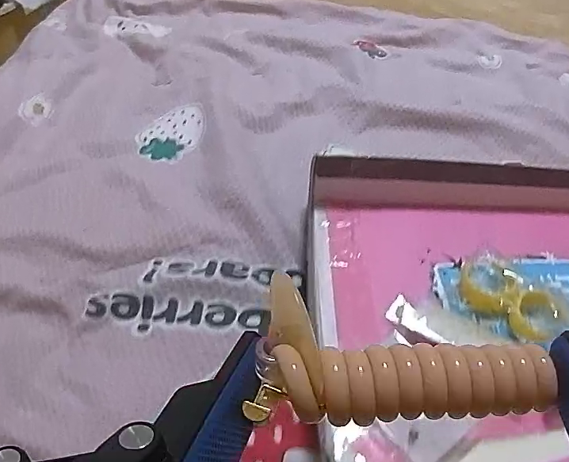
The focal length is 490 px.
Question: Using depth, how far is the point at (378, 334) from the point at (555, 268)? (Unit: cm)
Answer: 14.2 cm.

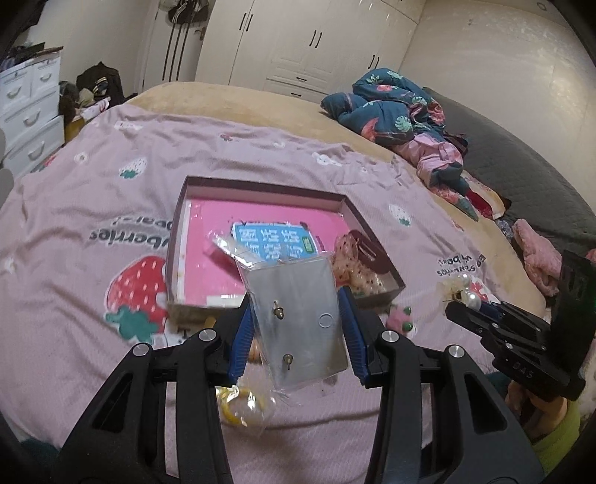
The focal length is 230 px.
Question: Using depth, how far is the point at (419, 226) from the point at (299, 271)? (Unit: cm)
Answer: 50.5 cm.

